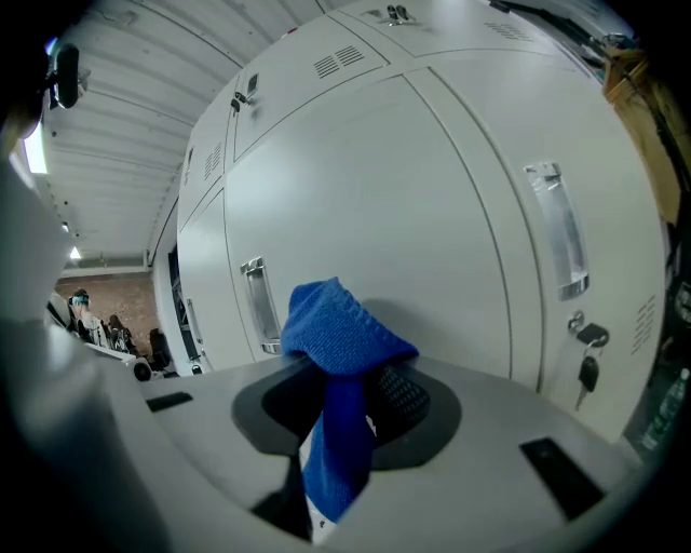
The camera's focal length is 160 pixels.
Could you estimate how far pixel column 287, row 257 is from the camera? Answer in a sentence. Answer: The depth is 162 mm.
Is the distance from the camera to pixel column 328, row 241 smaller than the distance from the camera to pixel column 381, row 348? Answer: no
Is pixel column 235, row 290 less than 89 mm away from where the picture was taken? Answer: no
